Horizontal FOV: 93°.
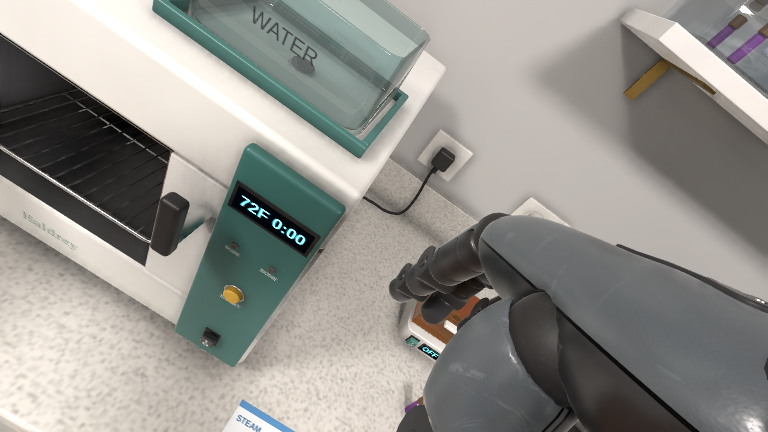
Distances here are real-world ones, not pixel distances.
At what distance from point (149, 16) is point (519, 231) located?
0.29 meters

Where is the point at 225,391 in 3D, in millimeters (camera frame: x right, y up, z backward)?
(-187, -207, -434)

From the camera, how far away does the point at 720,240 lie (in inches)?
27.34

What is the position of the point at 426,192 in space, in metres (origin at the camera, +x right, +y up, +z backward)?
(0.092, 0.051, -0.795)

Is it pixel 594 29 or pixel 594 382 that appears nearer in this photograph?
pixel 594 382

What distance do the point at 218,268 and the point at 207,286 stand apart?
0.113 ft

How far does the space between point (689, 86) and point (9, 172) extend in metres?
0.90

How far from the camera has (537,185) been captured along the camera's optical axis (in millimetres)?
737

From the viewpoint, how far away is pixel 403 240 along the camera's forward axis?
78.9 cm

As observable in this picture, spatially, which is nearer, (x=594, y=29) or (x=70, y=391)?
(x=70, y=391)

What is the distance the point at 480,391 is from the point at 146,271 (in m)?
0.41

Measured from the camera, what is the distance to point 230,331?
0.38m

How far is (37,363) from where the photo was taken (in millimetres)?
364

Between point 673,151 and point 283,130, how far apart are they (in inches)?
27.01

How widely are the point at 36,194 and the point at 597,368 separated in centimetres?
50.4

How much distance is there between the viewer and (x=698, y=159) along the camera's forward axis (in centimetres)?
63.1

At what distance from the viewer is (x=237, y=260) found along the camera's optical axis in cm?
31.3

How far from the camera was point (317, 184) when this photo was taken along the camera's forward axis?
260 millimetres

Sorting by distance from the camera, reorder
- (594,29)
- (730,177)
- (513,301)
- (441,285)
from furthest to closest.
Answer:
(730,177) → (594,29) → (441,285) → (513,301)

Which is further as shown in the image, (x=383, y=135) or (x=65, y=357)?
(x=65, y=357)

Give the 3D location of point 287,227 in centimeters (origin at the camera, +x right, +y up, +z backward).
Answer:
(-7.2, -0.9, -27.3)

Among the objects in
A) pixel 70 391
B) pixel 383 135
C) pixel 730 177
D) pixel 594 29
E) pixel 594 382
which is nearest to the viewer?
pixel 594 382

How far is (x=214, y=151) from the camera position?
0.888 feet
